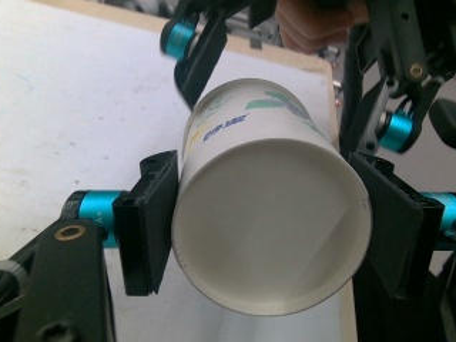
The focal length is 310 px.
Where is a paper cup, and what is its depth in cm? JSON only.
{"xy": [271, 223], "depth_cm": 8.2}
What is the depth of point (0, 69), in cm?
32.0
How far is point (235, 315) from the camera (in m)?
0.181
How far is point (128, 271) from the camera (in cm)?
7.7
